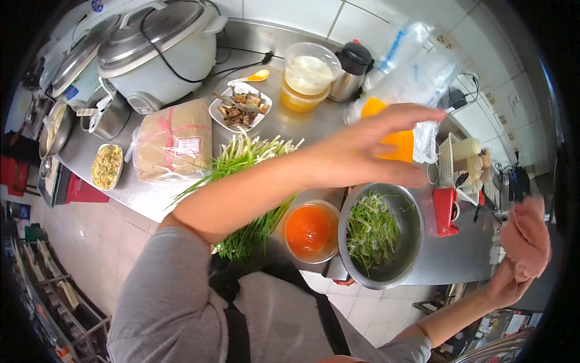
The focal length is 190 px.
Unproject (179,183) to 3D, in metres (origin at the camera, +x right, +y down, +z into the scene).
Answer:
(-0.293, -0.014, 0.461)

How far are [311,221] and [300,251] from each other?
0.289 ft

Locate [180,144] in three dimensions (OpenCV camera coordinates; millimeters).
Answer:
(-253, -108, 396)

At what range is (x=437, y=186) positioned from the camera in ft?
1.98

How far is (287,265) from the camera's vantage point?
32.2 cm

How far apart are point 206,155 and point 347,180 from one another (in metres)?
0.37

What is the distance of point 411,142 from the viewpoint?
0.35 meters

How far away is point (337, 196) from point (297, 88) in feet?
1.03

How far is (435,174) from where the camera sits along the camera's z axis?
607 mm

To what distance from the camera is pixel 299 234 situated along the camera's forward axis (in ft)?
1.59

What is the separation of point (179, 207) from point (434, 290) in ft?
8.46

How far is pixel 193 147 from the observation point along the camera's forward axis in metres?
0.41

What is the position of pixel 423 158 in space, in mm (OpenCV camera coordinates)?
(479, -106, 503)

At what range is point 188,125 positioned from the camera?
0.41 metres

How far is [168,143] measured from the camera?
0.39 meters

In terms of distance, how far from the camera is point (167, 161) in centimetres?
39.0
